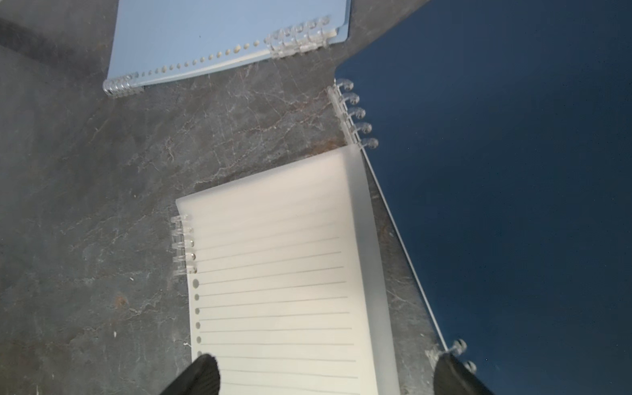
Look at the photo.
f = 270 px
Question: Find the distance between the spot at pixel (305, 303) and the spot at pixel (416, 125). (Unit: millimeters) Roughly is fine. Number only.
Answer: 117

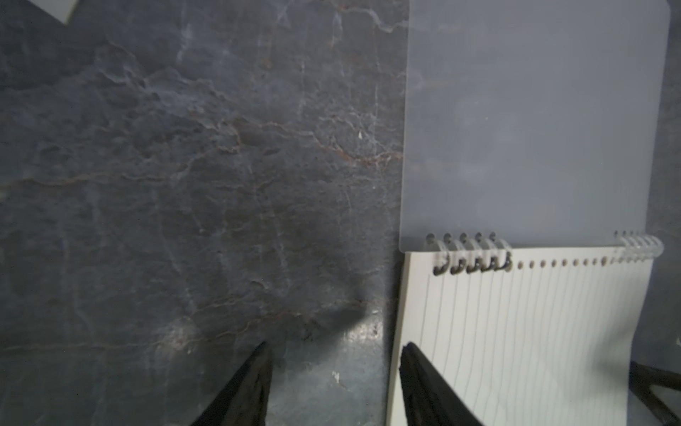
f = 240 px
Question: Find the distance between the spot at pixel (583, 49) and the spot at pixel (328, 370). (Unit: millimeters) Roughly is fine. Number only.
Answer: 215

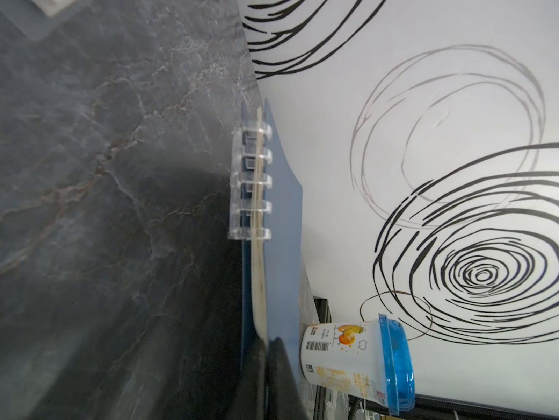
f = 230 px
Question: Find the distance between the spot at pixel (498, 176) and the spot at pixel (222, 372). (Unit: millimeters) Roughly is fine. Number only.
Answer: 347

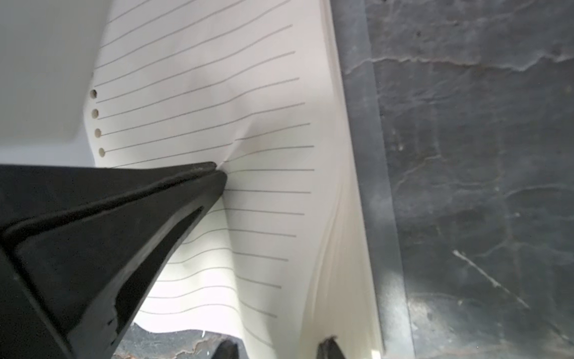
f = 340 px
Question: Find the distance between the spot at pixel (403, 17) and the spot at pixel (290, 172). (Unit: millimeters) Roughly is fine. Number only.
Answer: 61

